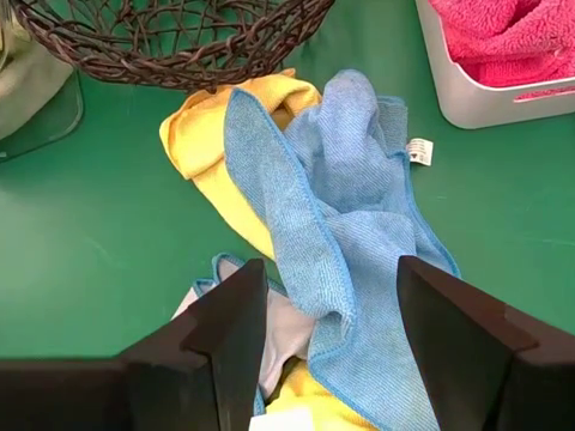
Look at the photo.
The distance between the lens and the spot at <381, 150> is 11.7 in.
As far as I can tell, the spot at <137, 269> is 13.9 in from the camera.
When the spot at <1, 187> and the spot at <197, 286> are compared by camera distance, the farther is the spot at <1, 187>.
From the lens, the spot at <370, 78> is about 14.3 in away.
For the spot at <379, 370> versus the spot at <429, 119>, the deeper object is the spot at <429, 119>.
A straight line from the spot at <1, 187> to the spot at <429, 119> would be 16.8 in long.
